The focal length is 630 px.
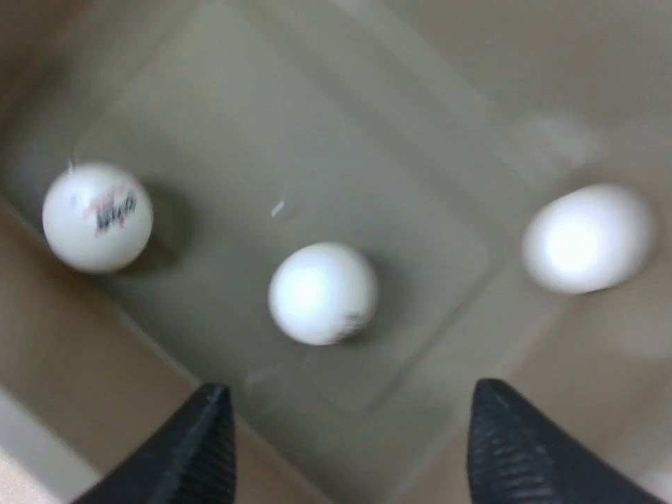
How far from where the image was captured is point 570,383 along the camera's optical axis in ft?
0.823

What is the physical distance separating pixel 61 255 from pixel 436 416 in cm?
16.6

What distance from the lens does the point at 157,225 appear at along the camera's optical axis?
0.275 metres

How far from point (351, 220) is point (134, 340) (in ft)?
0.346

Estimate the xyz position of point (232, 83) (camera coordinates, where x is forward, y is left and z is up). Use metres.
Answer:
(0.279, 0.045, 0.074)

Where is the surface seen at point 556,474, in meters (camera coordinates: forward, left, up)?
(0.082, -0.028, -0.029)

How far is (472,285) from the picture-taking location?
27.8 cm

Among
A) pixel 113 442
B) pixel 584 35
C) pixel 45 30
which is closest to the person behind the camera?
pixel 113 442

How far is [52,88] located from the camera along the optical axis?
0.911ft

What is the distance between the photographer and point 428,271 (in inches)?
10.93

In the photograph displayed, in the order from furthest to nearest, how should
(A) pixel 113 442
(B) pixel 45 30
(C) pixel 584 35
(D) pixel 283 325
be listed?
(B) pixel 45 30 > (D) pixel 283 325 > (C) pixel 584 35 > (A) pixel 113 442

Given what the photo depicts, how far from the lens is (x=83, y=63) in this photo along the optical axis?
27.9 cm

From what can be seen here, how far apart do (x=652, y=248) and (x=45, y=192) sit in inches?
9.88

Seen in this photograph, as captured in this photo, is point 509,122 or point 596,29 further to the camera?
point 509,122

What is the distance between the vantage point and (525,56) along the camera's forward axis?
24.7 cm

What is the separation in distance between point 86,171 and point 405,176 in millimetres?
131

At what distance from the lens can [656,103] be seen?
0.717 ft

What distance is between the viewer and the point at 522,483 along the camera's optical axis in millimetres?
90

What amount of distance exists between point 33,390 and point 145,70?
152 mm

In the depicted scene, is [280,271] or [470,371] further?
[470,371]

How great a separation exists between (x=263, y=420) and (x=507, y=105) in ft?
0.562

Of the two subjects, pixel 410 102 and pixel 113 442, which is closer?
pixel 113 442

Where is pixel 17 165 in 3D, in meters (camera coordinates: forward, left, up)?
(0.275, 0.137, 0.037)
